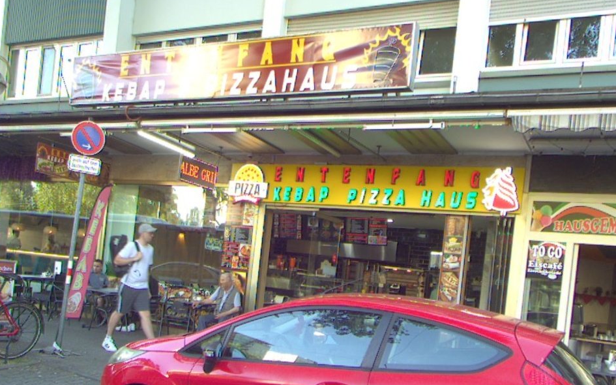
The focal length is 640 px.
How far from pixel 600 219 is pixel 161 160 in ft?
25.5

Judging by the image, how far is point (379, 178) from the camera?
34.1 ft

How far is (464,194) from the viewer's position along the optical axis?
31.9ft

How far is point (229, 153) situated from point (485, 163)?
450 centimetres

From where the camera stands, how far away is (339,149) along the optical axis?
34.2 ft

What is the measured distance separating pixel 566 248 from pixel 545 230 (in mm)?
364

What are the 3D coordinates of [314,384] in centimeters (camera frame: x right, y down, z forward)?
(4, 120, 410)

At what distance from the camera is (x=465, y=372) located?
384cm

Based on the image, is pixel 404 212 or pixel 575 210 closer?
pixel 575 210

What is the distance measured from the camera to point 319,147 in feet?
35.2

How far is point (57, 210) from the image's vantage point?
21.7 m

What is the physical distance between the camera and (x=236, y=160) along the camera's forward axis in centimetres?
1174

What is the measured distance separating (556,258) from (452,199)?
1666mm

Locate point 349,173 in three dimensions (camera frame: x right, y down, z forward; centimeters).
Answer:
(66, -28, 1062)

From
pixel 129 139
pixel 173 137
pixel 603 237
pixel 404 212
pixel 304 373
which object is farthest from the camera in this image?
pixel 129 139

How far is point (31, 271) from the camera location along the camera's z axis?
14525mm

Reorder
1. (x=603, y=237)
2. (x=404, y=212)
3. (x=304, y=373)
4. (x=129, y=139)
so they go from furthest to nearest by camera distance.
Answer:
(x=129, y=139) → (x=404, y=212) → (x=603, y=237) → (x=304, y=373)

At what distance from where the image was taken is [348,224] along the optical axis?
14165 millimetres

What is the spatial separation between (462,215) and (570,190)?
1.48 meters

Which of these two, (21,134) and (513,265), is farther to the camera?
(21,134)

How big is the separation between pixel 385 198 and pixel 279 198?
1.90m

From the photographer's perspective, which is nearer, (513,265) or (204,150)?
(513,265)

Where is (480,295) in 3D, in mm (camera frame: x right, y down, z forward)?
(3437, 1982, 12887)
